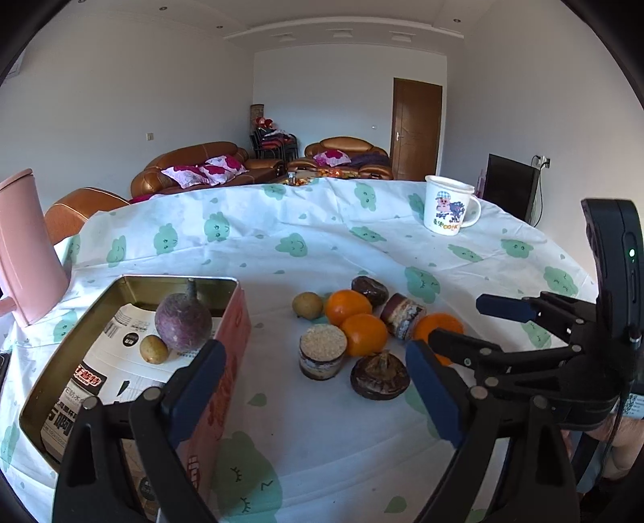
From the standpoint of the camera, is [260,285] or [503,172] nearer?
[260,285]

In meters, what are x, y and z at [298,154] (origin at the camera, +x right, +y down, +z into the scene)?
(-0.295, -2.204, 4.115)

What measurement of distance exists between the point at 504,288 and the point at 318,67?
4.76m

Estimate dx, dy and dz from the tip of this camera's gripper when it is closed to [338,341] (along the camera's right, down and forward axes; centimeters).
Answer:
(1.7, 1.2, 3.9)

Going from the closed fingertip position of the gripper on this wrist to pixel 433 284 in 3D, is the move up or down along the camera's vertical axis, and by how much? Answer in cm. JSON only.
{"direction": "up", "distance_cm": 2.4}

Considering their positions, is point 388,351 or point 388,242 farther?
point 388,242

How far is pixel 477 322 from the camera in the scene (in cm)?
21.6

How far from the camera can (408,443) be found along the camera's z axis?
12.5 centimetres

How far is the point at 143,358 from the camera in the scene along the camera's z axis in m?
0.16

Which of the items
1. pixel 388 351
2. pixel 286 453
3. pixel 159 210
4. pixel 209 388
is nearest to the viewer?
pixel 209 388

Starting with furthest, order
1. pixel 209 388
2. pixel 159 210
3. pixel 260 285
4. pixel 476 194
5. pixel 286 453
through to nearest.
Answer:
pixel 476 194
pixel 159 210
pixel 260 285
pixel 286 453
pixel 209 388

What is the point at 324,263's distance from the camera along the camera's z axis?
0.31 metres

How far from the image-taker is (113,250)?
1.036 ft

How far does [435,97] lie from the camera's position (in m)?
3.07

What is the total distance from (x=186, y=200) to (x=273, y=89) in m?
4.68

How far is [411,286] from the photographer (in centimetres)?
26.6

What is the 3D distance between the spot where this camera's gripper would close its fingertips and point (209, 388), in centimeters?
6.3

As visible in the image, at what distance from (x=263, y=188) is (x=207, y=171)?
8.074 ft

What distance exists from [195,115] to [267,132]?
137.9cm

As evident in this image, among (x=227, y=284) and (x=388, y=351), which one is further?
(x=227, y=284)

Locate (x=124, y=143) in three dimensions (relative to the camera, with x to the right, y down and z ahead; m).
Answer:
(-2.000, -1.393, 1.721)

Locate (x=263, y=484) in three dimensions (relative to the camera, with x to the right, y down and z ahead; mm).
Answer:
(-30, 123, 103)

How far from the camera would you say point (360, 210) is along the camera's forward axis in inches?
17.74

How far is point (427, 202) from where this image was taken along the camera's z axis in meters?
0.42

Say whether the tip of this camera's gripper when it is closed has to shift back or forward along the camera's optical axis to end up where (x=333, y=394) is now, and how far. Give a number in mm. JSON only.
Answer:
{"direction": "forward", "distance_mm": 31}

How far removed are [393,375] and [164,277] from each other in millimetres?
212

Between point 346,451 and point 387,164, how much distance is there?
3.89 m
